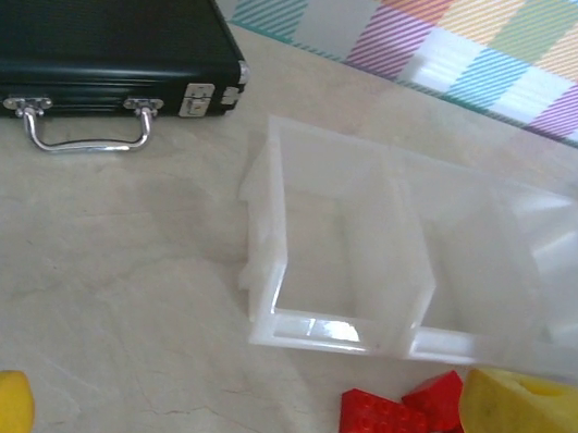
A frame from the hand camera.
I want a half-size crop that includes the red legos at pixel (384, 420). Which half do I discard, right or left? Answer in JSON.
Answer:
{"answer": "left"}
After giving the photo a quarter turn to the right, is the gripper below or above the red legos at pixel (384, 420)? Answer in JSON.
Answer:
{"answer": "above"}
